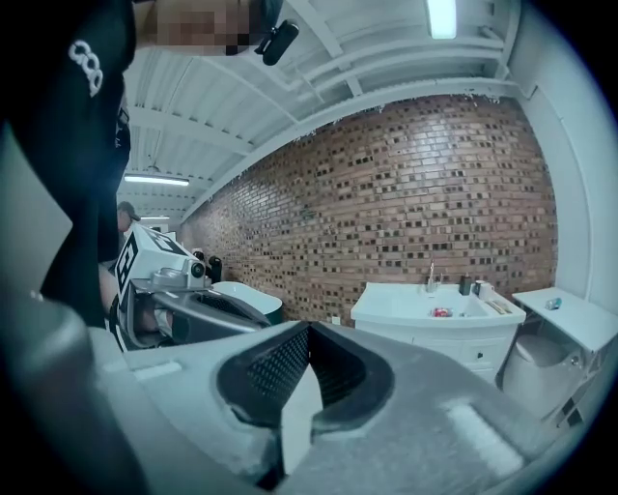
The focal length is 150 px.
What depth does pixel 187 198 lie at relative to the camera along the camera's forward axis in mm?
3550

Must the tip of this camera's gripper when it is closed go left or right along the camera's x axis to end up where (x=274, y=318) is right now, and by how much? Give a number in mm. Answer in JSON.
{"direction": "left", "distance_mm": 386}

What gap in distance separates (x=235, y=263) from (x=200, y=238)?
76.65 inches

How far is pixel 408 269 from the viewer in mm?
1022

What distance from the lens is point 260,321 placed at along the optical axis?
0.365 ft

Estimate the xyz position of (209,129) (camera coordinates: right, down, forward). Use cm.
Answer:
(-140.7, -163.3, 144.5)

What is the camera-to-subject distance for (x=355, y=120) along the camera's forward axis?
113.5 centimetres

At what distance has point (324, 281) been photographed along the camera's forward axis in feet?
4.715

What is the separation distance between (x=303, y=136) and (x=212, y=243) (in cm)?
273.7

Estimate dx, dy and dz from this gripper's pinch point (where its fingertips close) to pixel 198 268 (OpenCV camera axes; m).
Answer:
(-0.127, -0.027, 0.042)

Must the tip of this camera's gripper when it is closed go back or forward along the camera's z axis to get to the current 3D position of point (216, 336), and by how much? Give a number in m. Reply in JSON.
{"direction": "back", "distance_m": 0.019}

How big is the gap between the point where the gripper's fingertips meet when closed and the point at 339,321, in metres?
1.480

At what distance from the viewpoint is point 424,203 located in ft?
3.042

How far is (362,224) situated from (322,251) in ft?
1.544

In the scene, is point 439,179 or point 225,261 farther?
point 225,261

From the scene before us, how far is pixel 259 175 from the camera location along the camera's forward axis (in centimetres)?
188.6

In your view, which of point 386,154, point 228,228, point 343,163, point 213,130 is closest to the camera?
point 386,154

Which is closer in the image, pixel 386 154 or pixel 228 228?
pixel 386 154

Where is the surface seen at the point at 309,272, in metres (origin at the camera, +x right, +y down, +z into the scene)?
(-0.009, 0.271, 1.527)

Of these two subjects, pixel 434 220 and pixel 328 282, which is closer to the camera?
pixel 434 220

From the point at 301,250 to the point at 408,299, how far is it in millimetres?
1093

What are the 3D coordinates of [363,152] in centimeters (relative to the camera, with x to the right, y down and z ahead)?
(47.9, -85.1, 113.7)

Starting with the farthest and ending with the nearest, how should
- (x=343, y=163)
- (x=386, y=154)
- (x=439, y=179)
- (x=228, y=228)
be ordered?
(x=228, y=228)
(x=343, y=163)
(x=386, y=154)
(x=439, y=179)

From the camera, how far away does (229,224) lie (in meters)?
2.374

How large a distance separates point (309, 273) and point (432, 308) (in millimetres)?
1140

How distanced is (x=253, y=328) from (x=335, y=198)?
135.2 cm

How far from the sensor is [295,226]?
1583 millimetres
